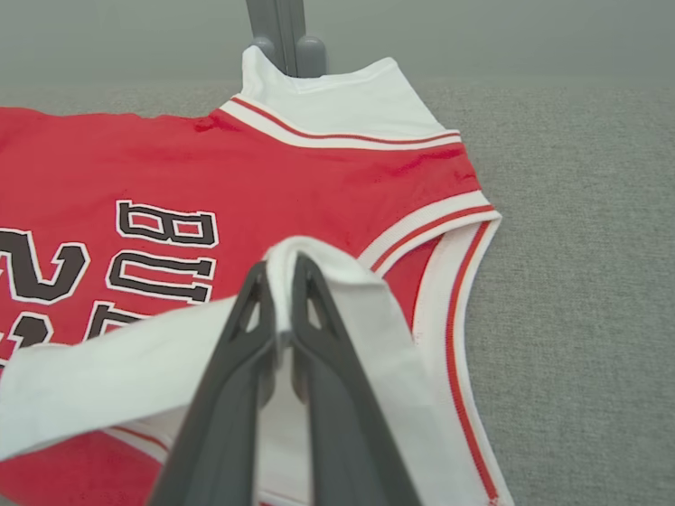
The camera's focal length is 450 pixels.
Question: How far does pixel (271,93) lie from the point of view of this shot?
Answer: 31.6 centimeters

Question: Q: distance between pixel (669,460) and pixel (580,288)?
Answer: 7.6 centimeters

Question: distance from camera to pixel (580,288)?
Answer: 23.1 centimeters

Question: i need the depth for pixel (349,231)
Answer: 24.3 centimeters

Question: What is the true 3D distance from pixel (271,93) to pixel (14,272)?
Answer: 20.6 centimeters

